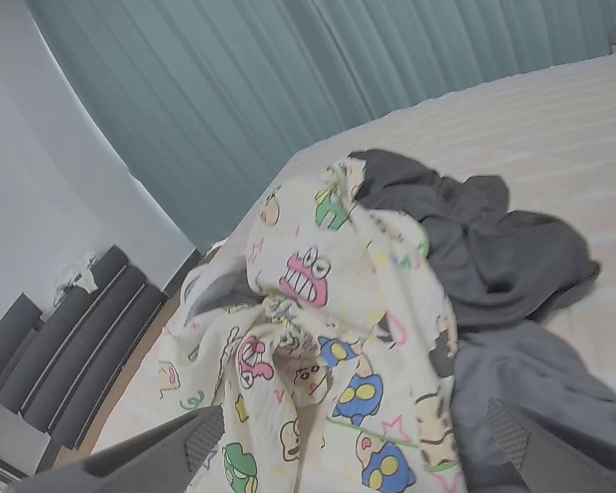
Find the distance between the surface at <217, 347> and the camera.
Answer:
0.233 m
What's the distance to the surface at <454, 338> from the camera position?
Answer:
0.148 m
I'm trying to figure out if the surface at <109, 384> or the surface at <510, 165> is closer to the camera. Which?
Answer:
the surface at <510, 165>
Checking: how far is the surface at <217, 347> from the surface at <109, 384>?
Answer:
1.777 m
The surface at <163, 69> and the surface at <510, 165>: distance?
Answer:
1.853 m
